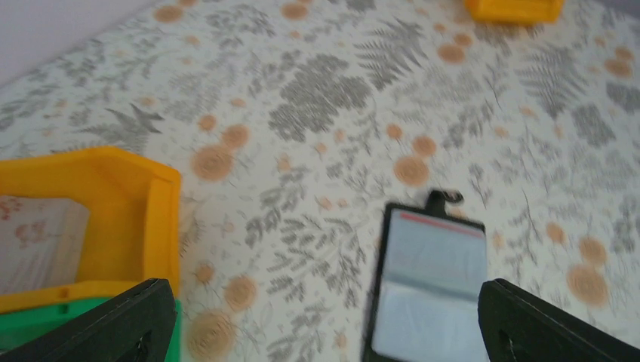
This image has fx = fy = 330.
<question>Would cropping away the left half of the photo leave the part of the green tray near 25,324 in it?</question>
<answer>no</answer>
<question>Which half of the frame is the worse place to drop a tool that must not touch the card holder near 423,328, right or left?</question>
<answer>right</answer>
